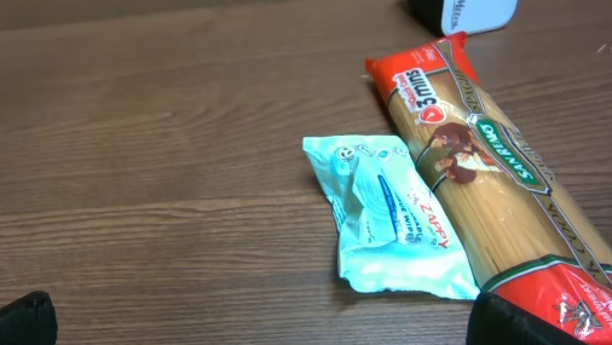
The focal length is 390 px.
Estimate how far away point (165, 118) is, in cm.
39.4
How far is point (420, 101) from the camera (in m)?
0.32
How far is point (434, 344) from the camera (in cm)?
21.7
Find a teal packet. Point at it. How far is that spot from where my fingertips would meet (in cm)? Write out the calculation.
Where the fingertips would meet: at (250, 314), depth ~ 9.5 cm
Teal packet: at (402, 252), depth ~ 23.5 cm
Forward = object depth - fingertip depth = 23.5 - 9.5 = 14.0 cm
Right of the fingertips ~ 9.0 cm
Down from the fingertips ~ 1.2 cm
Straight-line distance = sqrt(forward**2 + right**2 + down**2) = sqrt(14.0**2 + 9.0**2 + 1.2**2) = 16.7 cm
